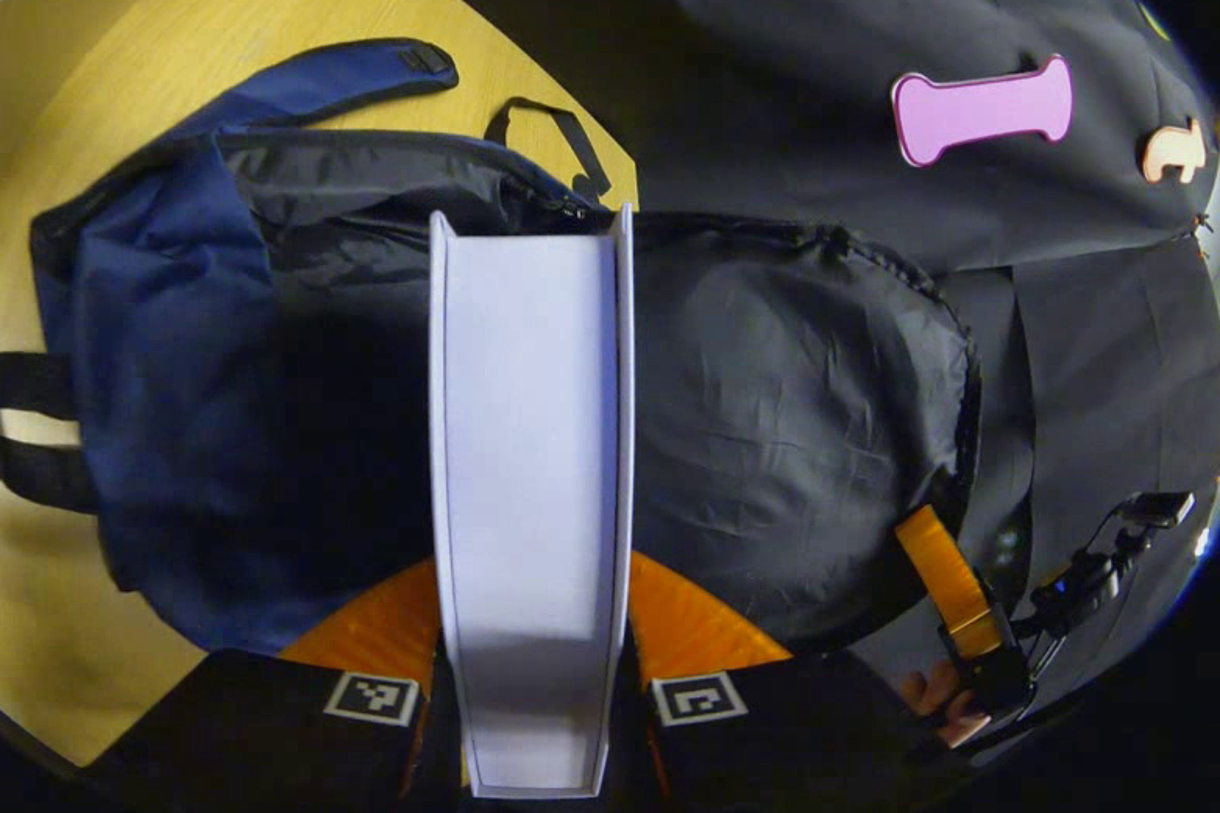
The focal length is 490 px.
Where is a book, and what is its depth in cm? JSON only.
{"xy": [532, 467], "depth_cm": 9.4}
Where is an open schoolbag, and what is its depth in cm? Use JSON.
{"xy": [329, 372], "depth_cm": 20.5}
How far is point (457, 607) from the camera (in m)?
0.09
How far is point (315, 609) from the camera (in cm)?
18.4
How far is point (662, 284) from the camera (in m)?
0.17
